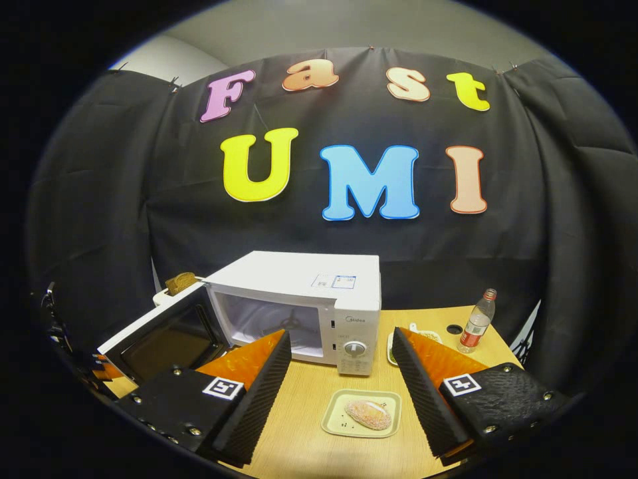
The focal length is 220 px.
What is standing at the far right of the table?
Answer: A clear bottle
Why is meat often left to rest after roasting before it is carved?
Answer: Resting helps the meat hold on to its juices when it is cut.
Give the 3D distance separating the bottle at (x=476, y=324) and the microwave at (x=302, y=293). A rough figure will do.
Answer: Straight line: 40 centimeters.
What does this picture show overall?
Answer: A fisheye view past two gripper fingers shows a wooden table with kitchen items in front of a black curtain decorated with colourful letters.
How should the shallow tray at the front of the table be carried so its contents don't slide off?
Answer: Keep it level and move slowly
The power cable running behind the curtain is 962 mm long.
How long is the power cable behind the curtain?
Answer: 962 mm
